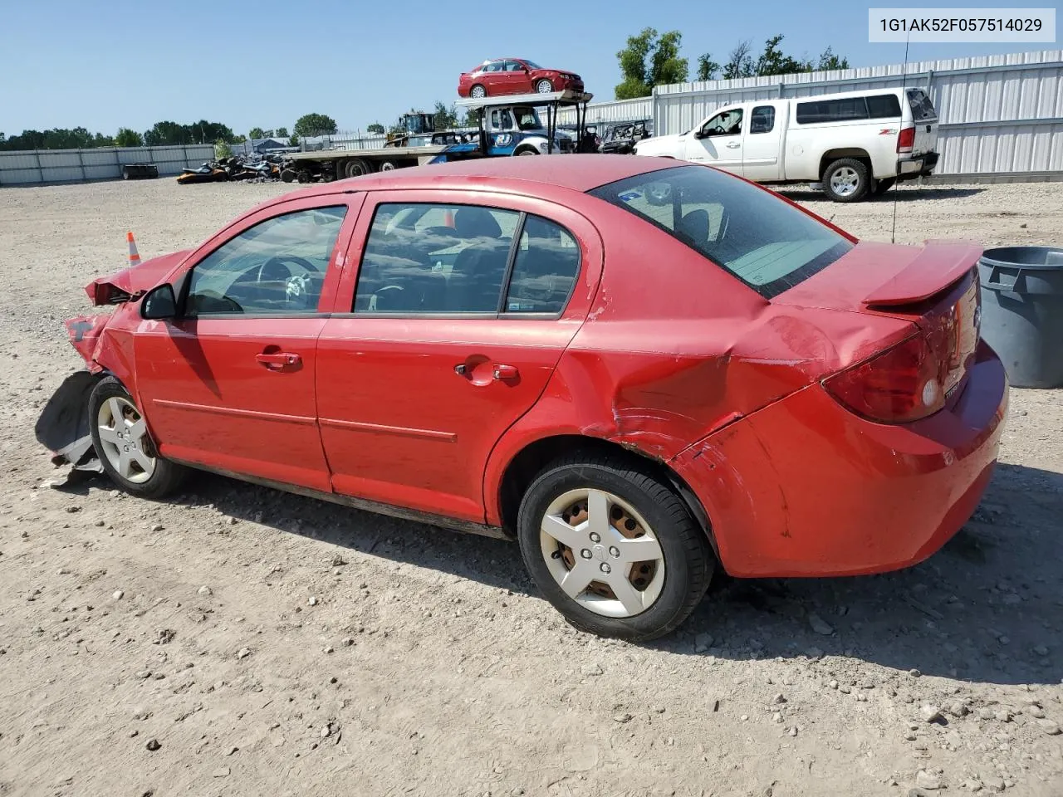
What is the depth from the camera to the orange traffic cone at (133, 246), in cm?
815.6
